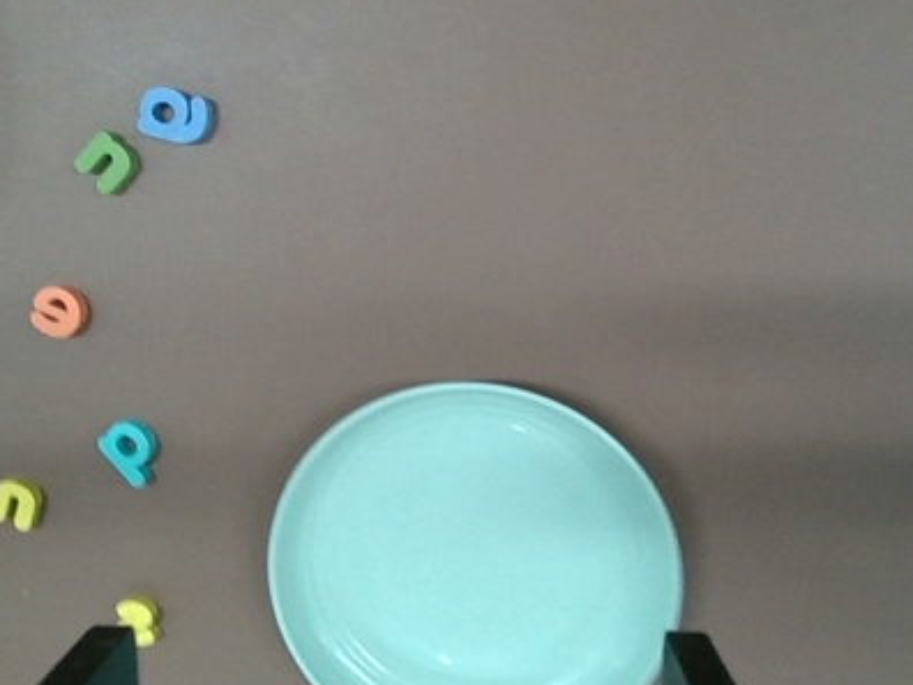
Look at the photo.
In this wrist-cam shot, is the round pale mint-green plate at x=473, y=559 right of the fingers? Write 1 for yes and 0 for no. 1
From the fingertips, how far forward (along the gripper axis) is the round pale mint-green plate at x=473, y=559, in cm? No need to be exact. 28
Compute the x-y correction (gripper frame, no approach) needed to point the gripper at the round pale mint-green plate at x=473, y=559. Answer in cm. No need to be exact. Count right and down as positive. (2, 9)
